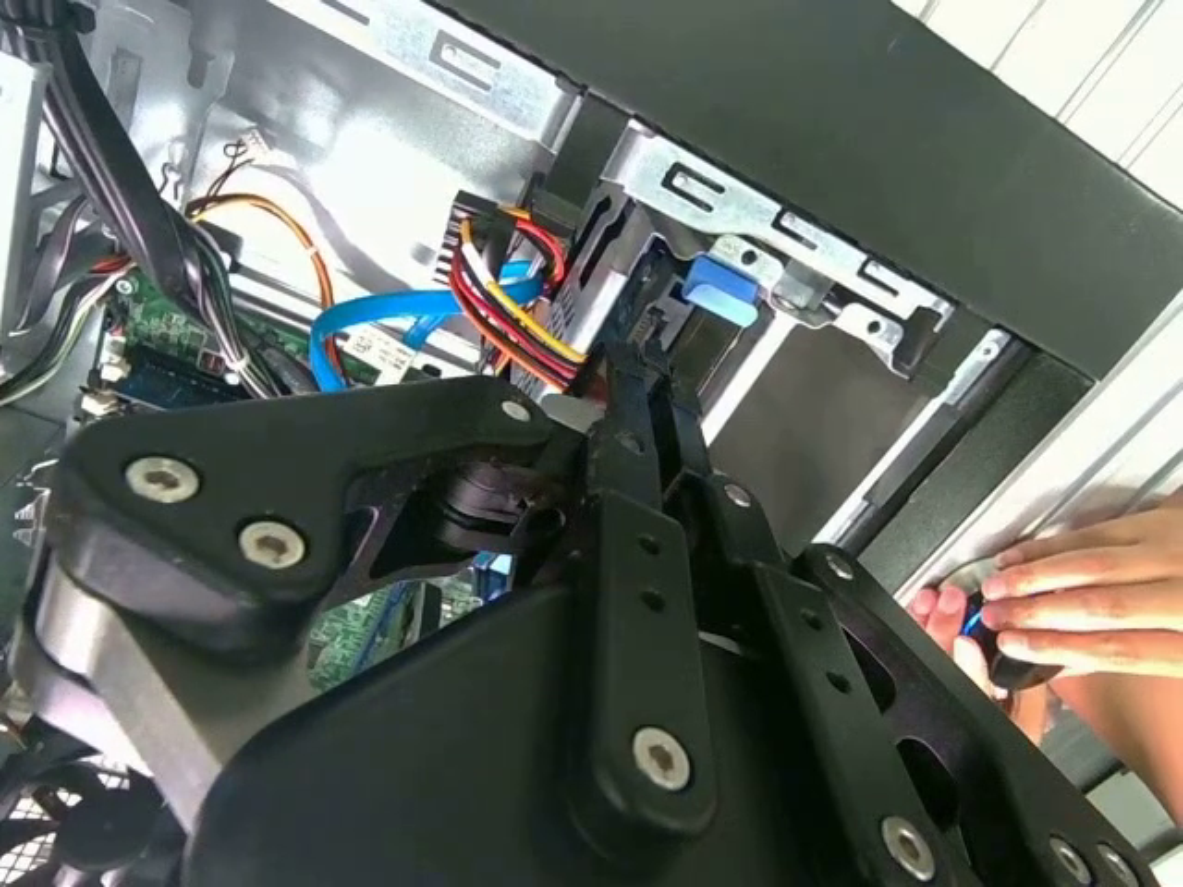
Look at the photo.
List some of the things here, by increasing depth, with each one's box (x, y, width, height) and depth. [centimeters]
blue plastic latch: [684, 257, 76, 72], 15.7 cm
black cable bundle: [0, 0, 279, 397], 16.3 cm
blue flat cable: [309, 262, 234, 130], 20.7 cm
black cable bundle: [17, 196, 72, 137], 21.3 cm
black cable bundle: [0, 277, 116, 130], 28.8 cm
green circuit board: [118, 272, 261, 112], 30.1 cm
black computer fan: [0, 747, 185, 140], 32.5 cm
green circuit board: [309, 589, 92, 102], 40.5 cm

